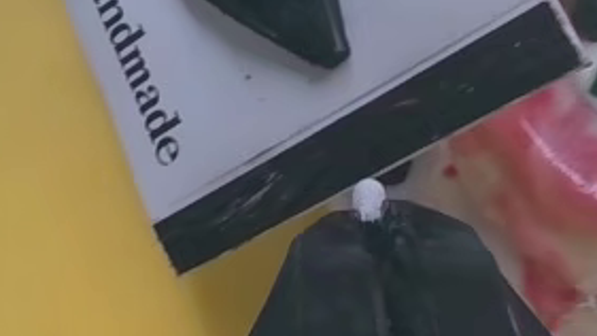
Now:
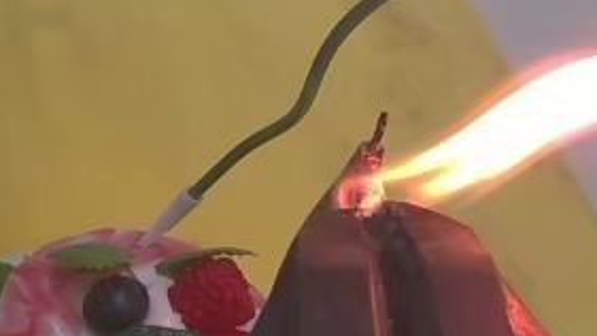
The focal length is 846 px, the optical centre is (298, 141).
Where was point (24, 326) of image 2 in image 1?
hidden
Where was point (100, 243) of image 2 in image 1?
out of view
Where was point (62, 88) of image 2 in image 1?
out of view
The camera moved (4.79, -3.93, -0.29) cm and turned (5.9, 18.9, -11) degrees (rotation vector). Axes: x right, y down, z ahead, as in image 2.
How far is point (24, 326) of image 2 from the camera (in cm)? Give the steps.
Match in image 1: hidden, so can't triangulate
Estimated depth ≈ 19.2 cm
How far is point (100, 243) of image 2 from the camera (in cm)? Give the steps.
Match in image 1: out of view, so can't triangulate
Estimated depth ≈ 21.4 cm
